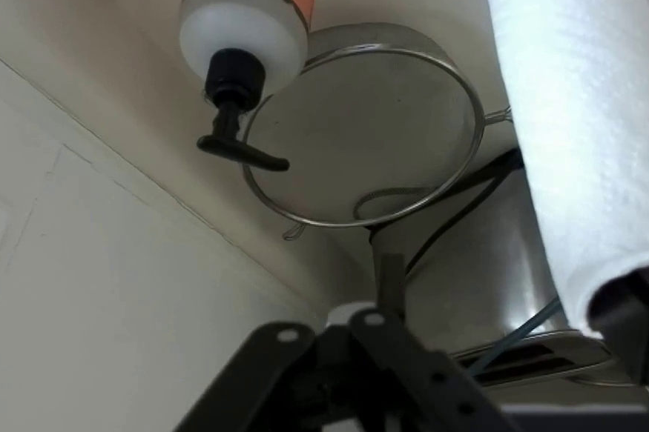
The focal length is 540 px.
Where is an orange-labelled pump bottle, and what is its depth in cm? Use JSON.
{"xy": [243, 32], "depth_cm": 25.8}
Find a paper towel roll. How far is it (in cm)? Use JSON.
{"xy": [607, 129], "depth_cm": 14.9}
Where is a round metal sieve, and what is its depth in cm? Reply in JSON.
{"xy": [361, 135], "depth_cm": 47.6}
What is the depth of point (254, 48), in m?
0.26
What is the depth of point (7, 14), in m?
0.30
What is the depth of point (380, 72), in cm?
41.1
